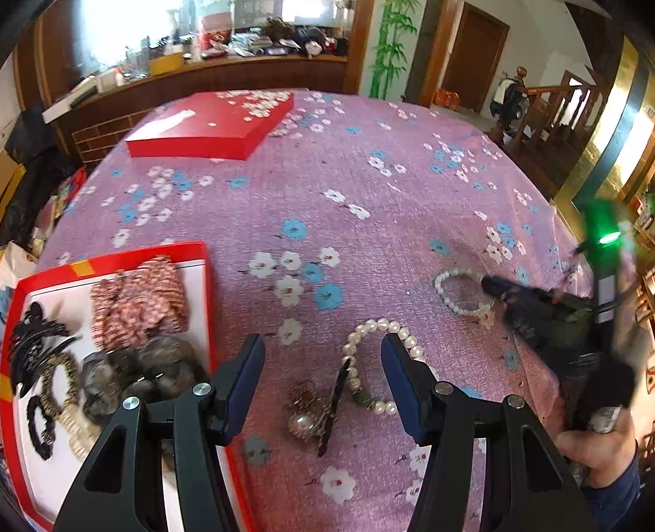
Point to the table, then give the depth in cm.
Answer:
[367, 182], 31.1 cm

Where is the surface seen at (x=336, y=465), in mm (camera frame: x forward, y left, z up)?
(130, -6, -131)

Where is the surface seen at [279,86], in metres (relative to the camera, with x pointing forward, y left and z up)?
(0.601, 0.137, 0.525)

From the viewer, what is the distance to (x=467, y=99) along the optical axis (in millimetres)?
3267

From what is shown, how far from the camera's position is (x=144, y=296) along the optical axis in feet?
0.450

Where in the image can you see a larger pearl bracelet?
(367,348)

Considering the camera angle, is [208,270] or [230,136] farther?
[230,136]

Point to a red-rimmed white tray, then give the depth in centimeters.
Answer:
[207, 286], 17.0 centimeters

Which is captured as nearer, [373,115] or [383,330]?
[383,330]

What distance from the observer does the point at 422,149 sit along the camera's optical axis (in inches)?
15.93

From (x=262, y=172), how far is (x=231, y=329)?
206 mm

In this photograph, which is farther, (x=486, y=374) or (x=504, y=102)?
(x=504, y=102)

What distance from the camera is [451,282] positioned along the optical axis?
0.763ft

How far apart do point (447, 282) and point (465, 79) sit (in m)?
4.751

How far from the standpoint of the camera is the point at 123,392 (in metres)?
0.093

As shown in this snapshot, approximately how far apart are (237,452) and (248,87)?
804mm

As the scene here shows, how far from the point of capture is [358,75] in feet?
2.021

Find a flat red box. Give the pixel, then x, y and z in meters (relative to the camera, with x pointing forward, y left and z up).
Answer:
(213,126), at (0.310, 0.166, 0.207)

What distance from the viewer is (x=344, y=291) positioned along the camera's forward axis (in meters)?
0.214

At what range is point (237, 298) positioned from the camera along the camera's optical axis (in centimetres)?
19.7

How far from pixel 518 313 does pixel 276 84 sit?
77.3 cm
